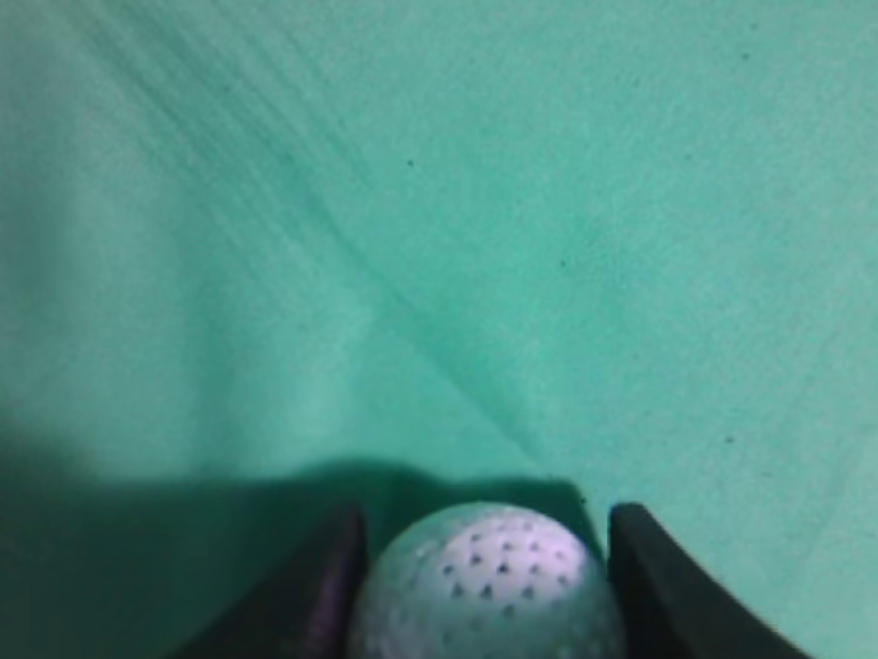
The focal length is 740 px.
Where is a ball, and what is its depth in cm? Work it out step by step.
Location: (486, 624)
Edges: (353, 615), (619, 615)
Apparent size = 619 − 353 = 266 px
True size ≈ 3.6 cm
Distance = focal length × true size / apparent size = 740 × 3.6 / 266 = 10.0 cm
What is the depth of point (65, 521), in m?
0.148
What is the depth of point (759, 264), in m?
0.143
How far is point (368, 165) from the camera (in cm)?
14.9
